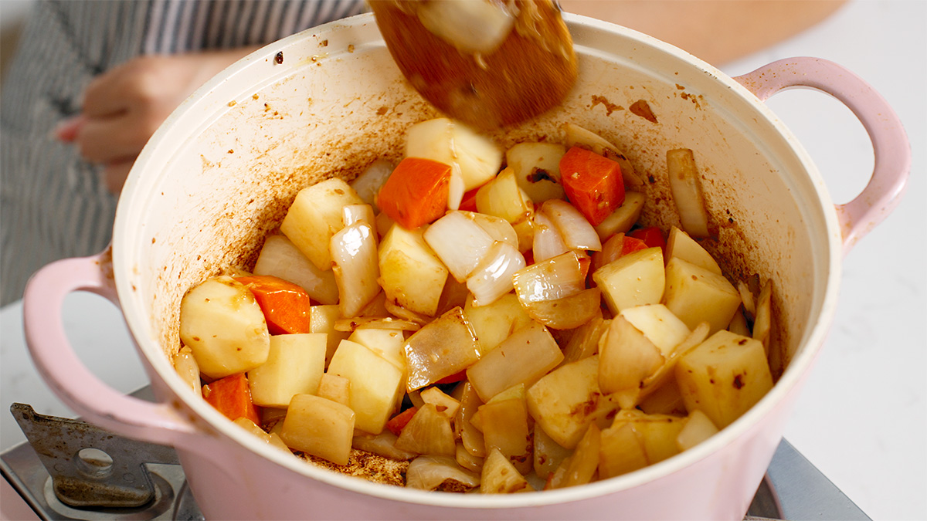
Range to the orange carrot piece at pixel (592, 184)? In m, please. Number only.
0.356
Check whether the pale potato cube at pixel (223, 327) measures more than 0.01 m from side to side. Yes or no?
yes
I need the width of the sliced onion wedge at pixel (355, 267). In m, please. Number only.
0.017
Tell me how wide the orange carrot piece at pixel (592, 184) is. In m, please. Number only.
0.022
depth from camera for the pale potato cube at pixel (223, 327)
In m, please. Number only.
0.326
